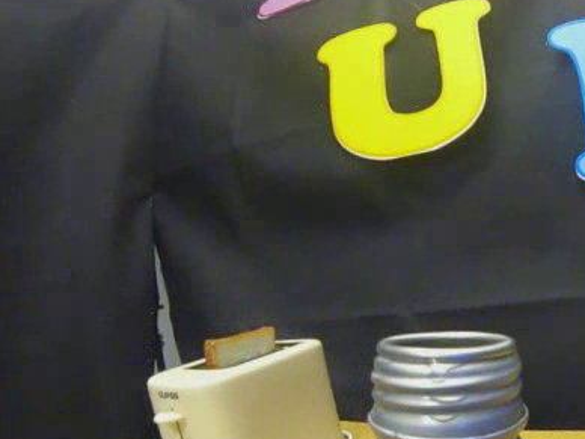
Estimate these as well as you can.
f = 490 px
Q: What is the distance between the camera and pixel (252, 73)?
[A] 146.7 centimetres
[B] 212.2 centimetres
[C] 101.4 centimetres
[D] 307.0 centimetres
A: C
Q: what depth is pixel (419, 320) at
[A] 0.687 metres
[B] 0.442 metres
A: A
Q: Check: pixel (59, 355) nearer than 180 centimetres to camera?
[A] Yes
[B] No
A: A
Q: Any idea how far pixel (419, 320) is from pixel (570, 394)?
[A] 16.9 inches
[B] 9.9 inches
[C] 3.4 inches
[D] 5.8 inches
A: B
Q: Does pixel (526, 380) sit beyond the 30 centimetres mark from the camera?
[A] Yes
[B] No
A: A
